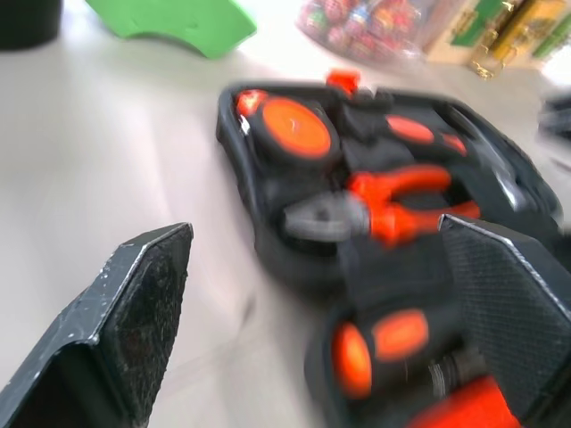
Next, the distance between pixel [409, 135] and pixel [266, 91]. Measure in centimetres. 10.7
Next, the distance between pixel [509, 407] and pixel [202, 191]. Measure in centimetres. 16.5
Next, the distance between pixel [387, 243] and pixel [231, 354]. Measure in centimetres. 9.4
Work out how far pixel [202, 191] is from the camera's viewpoint. Measure in centimetres. 19.7
Which is farther away in this picture, pixel [387, 243] or pixel [409, 135]? pixel [409, 135]
